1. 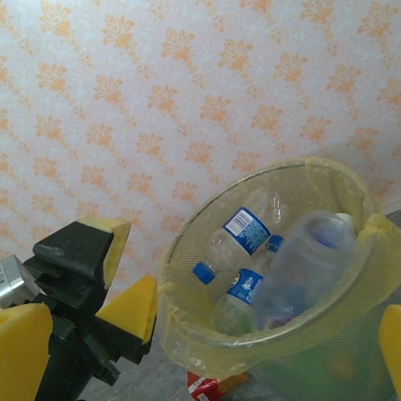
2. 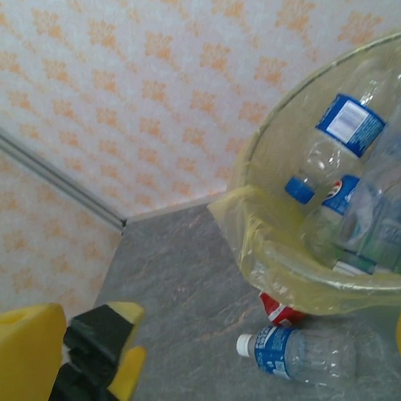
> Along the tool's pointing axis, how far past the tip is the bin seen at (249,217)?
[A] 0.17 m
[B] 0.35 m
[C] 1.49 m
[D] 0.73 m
[A]
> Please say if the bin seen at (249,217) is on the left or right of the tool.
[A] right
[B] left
[A]
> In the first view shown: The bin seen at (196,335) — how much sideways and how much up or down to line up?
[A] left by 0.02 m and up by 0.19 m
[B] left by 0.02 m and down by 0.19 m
[B]
